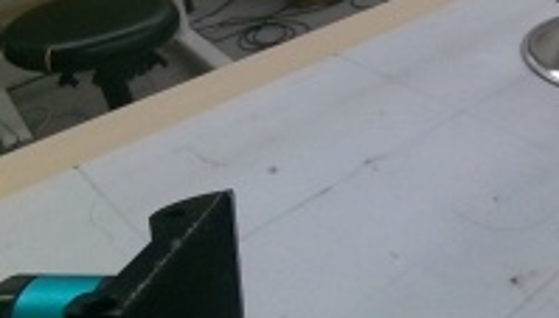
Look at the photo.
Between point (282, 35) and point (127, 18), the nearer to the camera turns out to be point (127, 18).
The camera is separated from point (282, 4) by 238.3 cm.
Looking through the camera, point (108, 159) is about 39.1 cm away.
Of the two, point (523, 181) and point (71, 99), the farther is point (71, 99).
